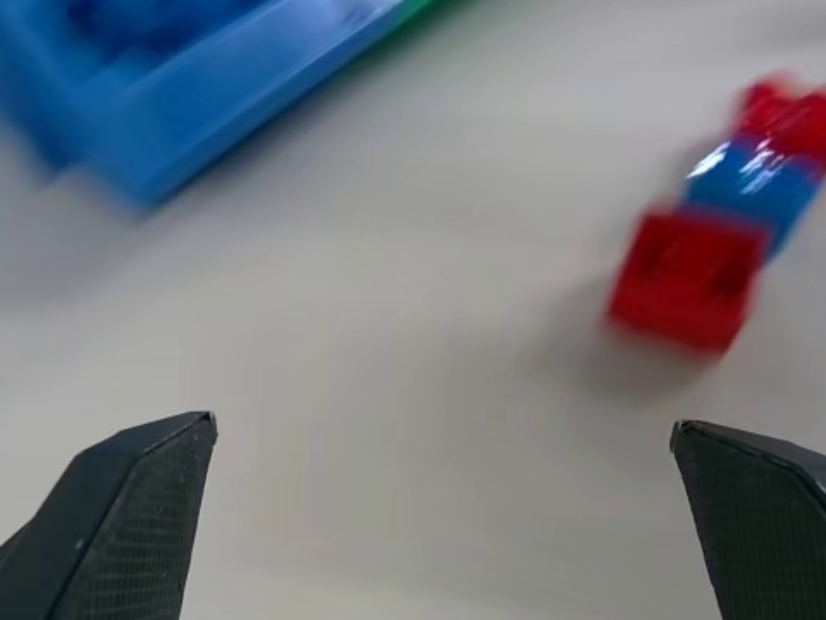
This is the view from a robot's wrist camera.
If the image is covered over from the top downward, is the blue block @ (744,179) hidden before the red block @ (685,281)?
yes
If you counted objects on each side of the photo's vertical midline, which side's count, right or left, would include the red block @ (685,281)?
right
